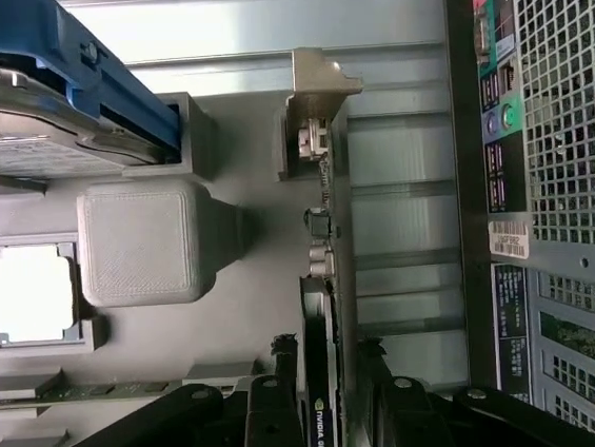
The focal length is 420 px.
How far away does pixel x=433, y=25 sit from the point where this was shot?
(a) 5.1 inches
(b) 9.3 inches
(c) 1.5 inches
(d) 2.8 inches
(b)
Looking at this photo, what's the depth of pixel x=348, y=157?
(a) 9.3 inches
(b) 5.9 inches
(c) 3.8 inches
(a)
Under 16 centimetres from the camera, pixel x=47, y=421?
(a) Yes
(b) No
(b)
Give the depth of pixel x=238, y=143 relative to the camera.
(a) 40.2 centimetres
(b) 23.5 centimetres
(b)
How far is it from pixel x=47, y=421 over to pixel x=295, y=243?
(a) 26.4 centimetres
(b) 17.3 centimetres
(b)
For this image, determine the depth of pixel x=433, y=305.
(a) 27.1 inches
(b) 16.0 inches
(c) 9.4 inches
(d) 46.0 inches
(c)
